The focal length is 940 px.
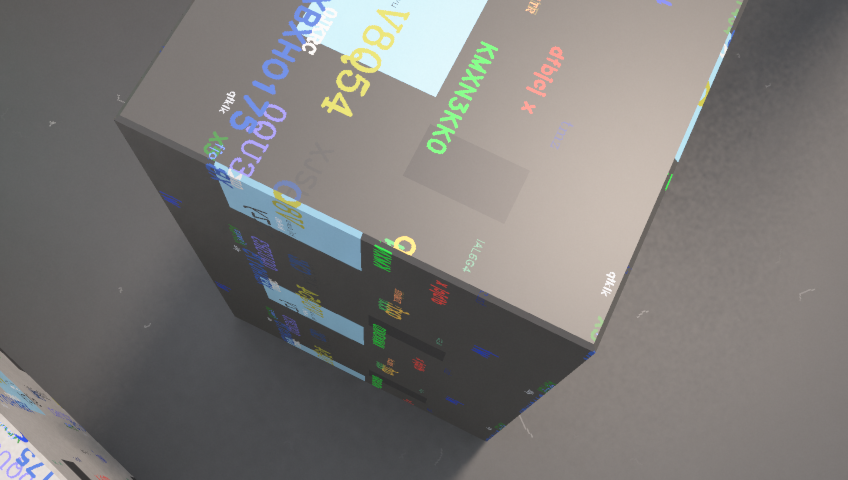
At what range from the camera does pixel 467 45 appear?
142 mm

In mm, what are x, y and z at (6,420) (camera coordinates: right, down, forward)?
(-78, 34, 177)

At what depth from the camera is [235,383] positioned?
9.96 inches

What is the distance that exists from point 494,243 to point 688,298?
0.150m

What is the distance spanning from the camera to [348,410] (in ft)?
0.829

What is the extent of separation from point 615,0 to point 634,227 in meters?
0.037

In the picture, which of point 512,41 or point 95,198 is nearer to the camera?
point 512,41

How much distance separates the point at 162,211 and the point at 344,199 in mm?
147

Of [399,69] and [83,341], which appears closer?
[399,69]

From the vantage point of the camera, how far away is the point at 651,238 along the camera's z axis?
0.892 ft

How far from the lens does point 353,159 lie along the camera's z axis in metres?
0.135

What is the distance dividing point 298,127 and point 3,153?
0.167 meters

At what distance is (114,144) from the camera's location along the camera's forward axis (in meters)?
0.272

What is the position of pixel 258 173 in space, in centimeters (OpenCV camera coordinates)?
(-2.4, -0.9, 13.4)

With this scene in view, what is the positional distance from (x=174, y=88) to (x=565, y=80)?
0.058 m

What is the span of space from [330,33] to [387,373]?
0.106 meters

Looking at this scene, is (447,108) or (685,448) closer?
(447,108)

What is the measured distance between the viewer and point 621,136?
0.456 ft

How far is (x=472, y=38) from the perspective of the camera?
14.2cm

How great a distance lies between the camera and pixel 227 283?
21.6 centimetres

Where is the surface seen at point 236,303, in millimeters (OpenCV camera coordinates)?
(-47, 16, 236)
